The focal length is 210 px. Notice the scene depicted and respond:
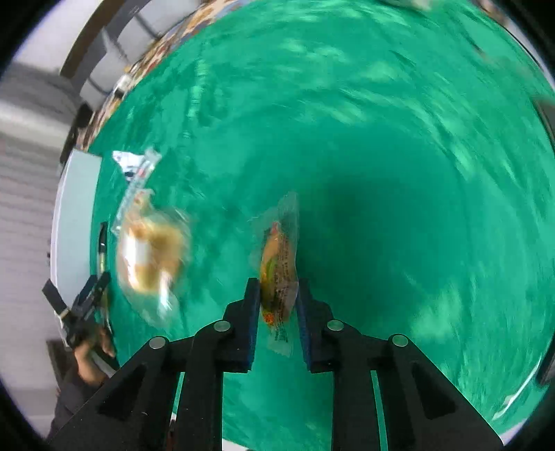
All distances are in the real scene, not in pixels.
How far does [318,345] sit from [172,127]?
29.3 centimetres

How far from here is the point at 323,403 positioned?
0.119 metres

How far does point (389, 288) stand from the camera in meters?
0.114

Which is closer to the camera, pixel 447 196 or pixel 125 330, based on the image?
pixel 447 196

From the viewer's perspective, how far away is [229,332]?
72 mm

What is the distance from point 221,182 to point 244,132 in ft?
0.165

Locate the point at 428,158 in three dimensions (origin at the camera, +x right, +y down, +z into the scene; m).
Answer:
(0.102, -0.047, 0.109)

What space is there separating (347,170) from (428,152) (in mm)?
61

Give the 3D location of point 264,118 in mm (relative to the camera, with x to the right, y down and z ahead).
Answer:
(-9, -99, 171)

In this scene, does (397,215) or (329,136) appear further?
(329,136)

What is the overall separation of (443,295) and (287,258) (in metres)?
0.102

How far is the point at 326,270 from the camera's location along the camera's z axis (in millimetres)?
134

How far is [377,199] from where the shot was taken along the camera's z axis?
0.406 ft

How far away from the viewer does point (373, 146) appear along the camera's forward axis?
12.7 cm

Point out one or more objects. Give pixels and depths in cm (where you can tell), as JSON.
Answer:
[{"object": "wrapped cake", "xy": [149, 250], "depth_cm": 14.8}, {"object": "small clear-wrapped brownish snack", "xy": [279, 263]}]

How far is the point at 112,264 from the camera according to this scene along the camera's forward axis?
287 mm

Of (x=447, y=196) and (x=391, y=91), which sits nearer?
(x=447, y=196)

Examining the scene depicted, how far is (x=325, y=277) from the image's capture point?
0.439ft
